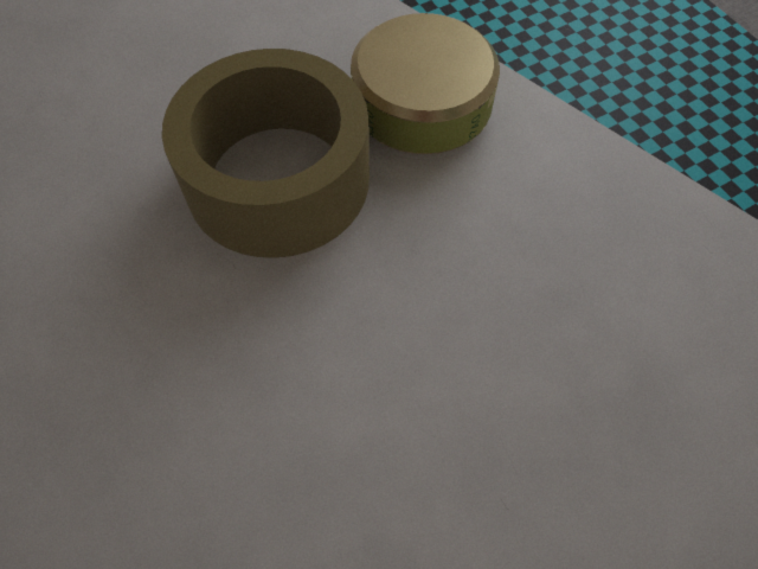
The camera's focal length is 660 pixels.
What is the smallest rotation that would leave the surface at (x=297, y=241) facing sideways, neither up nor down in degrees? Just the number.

0

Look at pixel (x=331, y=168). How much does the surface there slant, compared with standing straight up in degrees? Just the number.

90

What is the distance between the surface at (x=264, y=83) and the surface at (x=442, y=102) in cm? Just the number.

9.8

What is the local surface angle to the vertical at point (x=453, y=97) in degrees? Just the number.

90

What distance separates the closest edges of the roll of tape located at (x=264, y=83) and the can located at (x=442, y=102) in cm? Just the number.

0.7

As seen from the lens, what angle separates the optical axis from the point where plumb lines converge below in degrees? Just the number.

29

